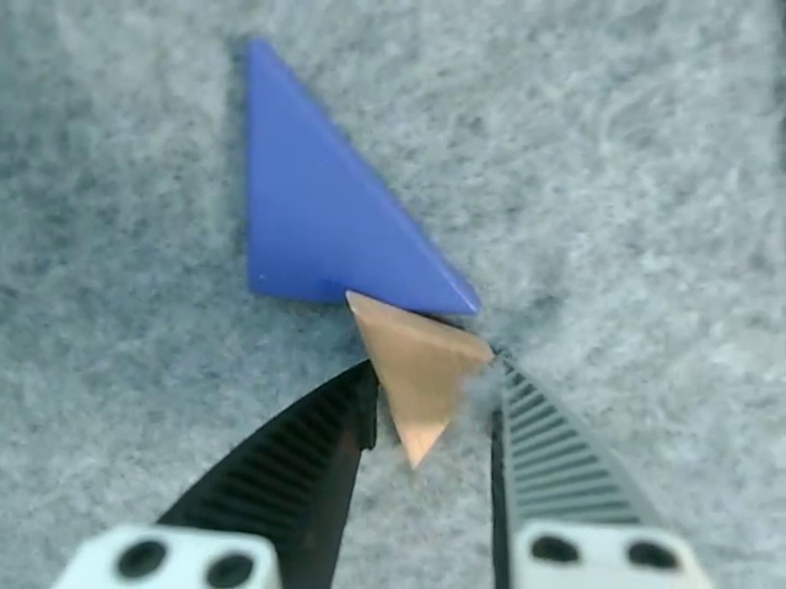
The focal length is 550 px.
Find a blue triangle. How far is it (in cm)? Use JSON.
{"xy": [332, 233], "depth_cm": 11.1}
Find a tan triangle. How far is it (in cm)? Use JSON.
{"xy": [421, 356], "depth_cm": 11.4}
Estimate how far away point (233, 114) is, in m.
0.108
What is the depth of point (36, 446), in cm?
14.1
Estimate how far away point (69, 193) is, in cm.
11.7
